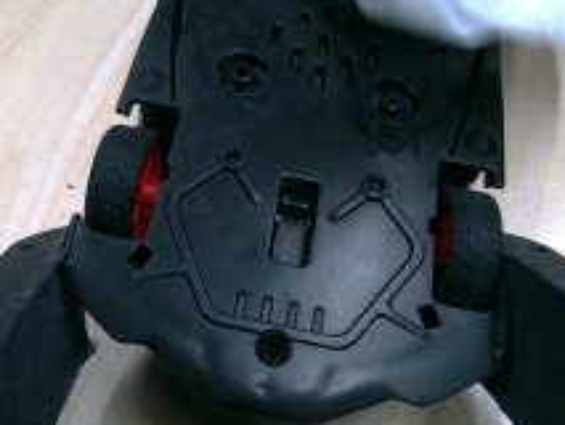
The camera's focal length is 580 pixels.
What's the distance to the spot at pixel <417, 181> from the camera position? 8.6 centimeters
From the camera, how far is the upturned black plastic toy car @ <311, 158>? 8.5 centimeters
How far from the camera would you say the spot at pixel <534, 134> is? 13.9 centimeters
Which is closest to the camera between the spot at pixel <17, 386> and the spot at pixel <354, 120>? the spot at pixel <17, 386>
